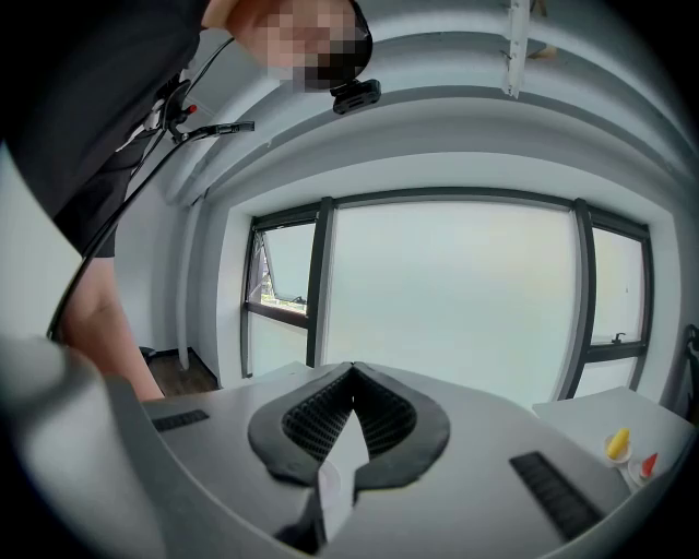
Measured from the camera, the farther of the point at <403, 159> and the point at <308, 269> is the point at <308, 269>.
The distance from the camera to the point at <332, 248> is one hundred thirteen centimetres.
In this image, the depth of the point at <211, 345> is roughly one hundred thirty centimetres.
In this image, the depth of the point at <244, 173> is roughly one hundred seven centimetres.
The estimated depth of the point at <356, 170> from the camera is seventy-five centimetres.
Seen from the camera, the point at <261, 270> lies at a depth of one hundred sixty centimetres.
